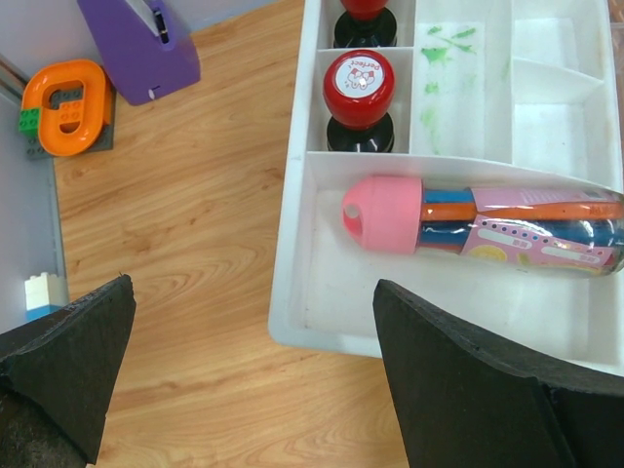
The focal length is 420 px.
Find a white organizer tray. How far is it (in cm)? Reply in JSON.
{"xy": [503, 111], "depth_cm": 23.4}
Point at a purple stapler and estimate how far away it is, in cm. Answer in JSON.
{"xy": [138, 29], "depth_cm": 46.7}
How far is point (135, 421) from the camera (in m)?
0.470
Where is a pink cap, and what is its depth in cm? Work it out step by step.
Position in the image: (382, 202)
Edges: (343, 210), (420, 216)
Apparent size = sqrt((420 - 343)^2 + (216 - 210)^2) = 77 px
Real size ≈ 4.2 cm
Depth = focal length * real size / apparent size = 420 * 4.2 / 77 = 22.9 cm
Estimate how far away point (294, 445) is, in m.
0.428
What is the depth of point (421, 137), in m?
0.265
